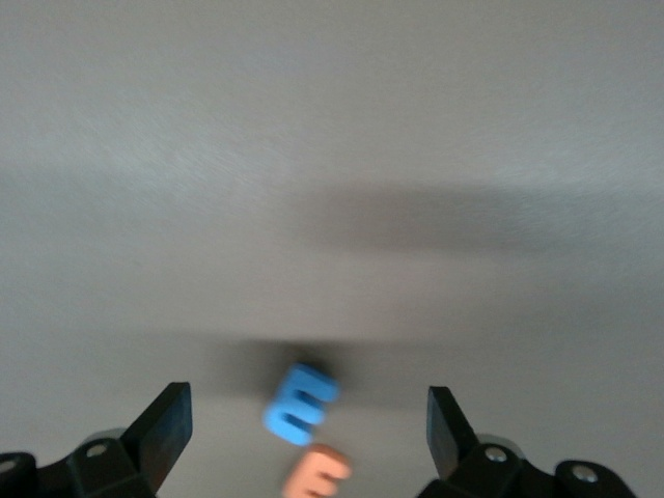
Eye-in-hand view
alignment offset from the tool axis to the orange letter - Right: 0 centimetres / down: 5 centimetres.
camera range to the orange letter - 20 centimetres.
